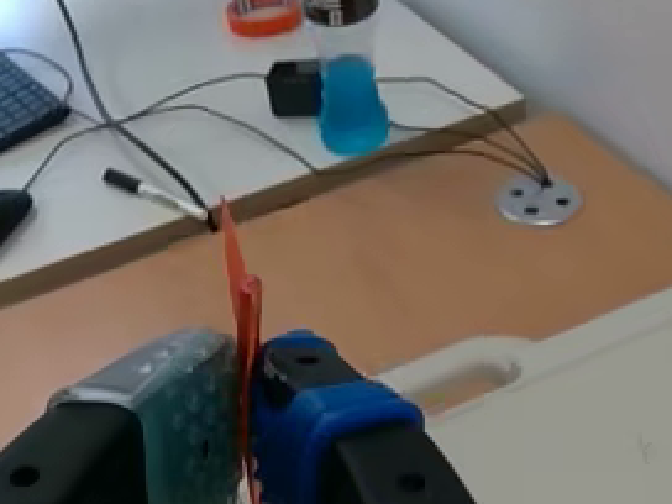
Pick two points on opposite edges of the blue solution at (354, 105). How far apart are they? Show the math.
Real size ~ 9.0 cm
Endpoints: (354, 58), (354, 154)
Size in pixels = 154 - 58 = 96 px
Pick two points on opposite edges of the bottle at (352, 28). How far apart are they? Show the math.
Real size ~ 5.5 cm
Endpoints: (312, 32), (374, 26)
Size in pixels = sqrt((374 - 312)**2 + (32 - 26)**2) = 62 px
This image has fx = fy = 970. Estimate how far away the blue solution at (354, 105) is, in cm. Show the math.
Distance from the camera = focal length * real size / size in pixels = 970 * 9.0 / 96 = 90.9 cm
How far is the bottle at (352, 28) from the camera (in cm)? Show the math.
Distance from the camera = focal length * real size / size in pixels = 970 * 5.5 / 62 = 86.0 cm
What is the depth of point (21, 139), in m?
1.02
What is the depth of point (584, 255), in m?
0.80
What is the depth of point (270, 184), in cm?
90.8
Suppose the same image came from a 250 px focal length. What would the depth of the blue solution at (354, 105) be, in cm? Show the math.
Distance from the camera = focal length * real size / size in pixels = 250 * 9.0 / 96 = 23.4 cm
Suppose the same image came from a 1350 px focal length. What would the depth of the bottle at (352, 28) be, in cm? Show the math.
Distance from the camera = focal length * real size / size in pixels = 1350 * 5.5 / 62 = 119.8 cm
